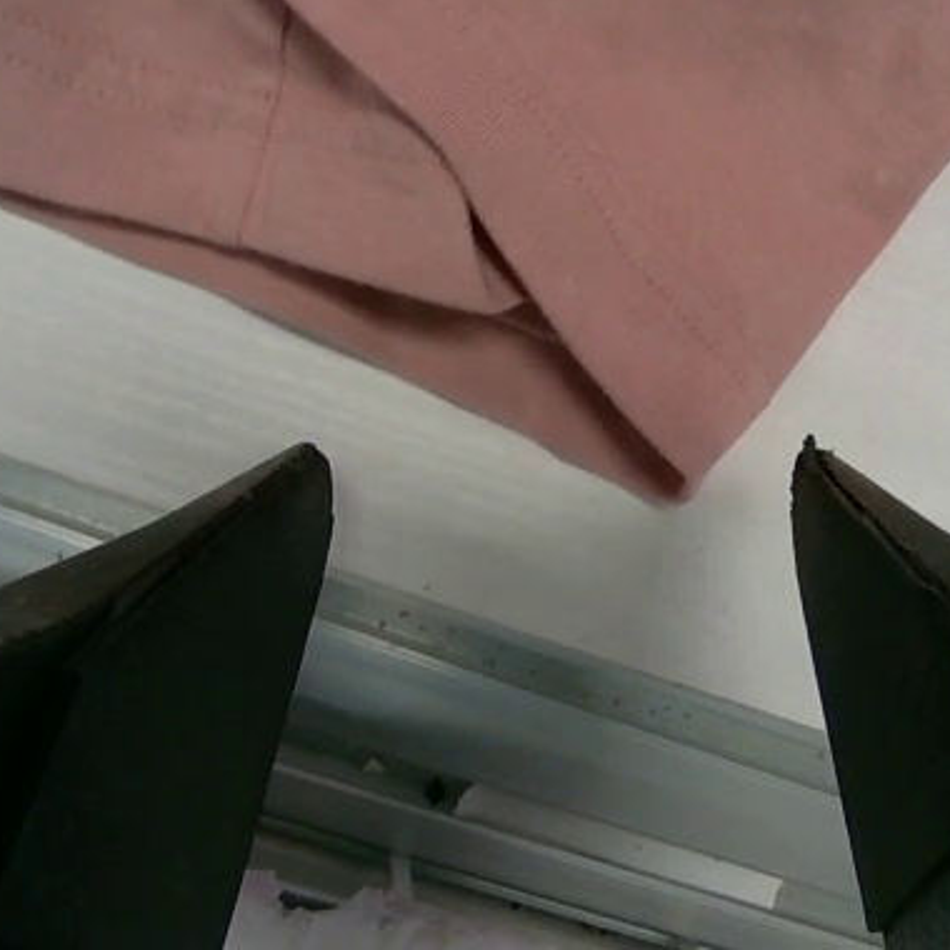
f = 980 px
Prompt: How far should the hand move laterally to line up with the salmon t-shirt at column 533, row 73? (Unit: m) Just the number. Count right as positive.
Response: -0.005

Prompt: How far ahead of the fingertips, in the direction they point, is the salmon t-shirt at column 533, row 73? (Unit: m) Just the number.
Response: 0.052

